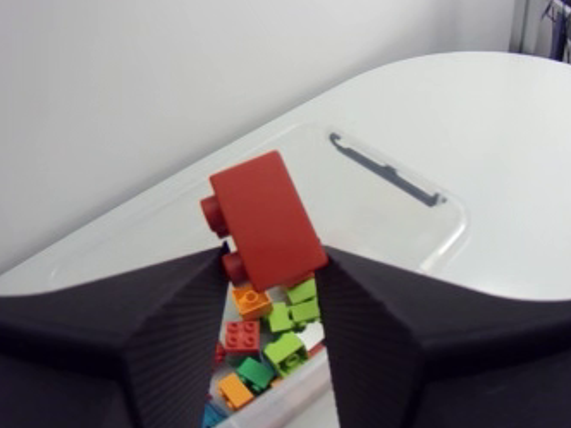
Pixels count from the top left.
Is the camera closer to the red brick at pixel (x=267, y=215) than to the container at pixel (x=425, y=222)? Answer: yes
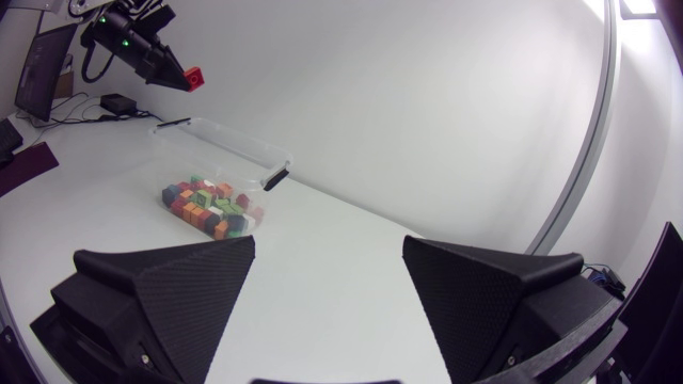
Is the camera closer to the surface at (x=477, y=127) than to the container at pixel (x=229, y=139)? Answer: no
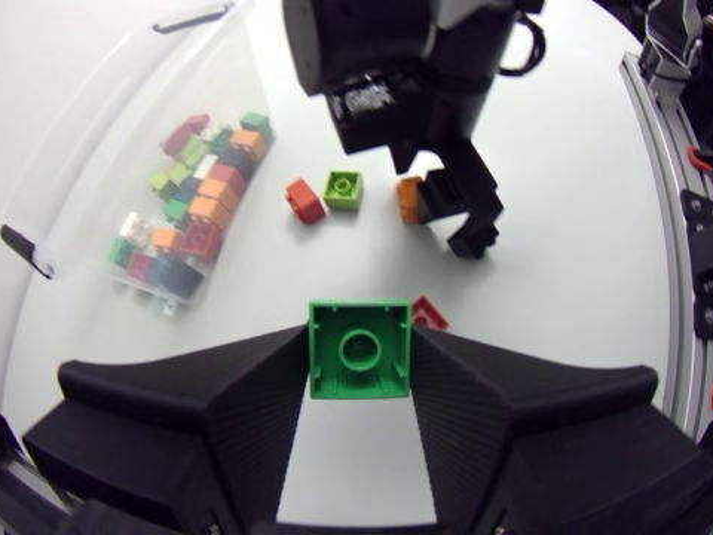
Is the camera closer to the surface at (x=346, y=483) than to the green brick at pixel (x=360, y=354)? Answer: no
